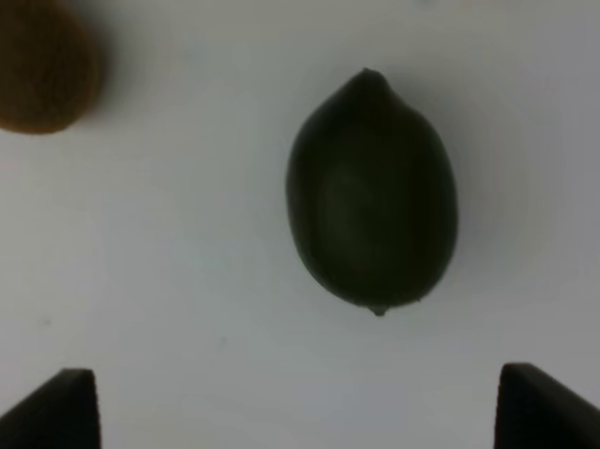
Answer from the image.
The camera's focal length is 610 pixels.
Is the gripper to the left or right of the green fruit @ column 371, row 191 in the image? left
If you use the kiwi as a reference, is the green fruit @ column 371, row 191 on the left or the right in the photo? right
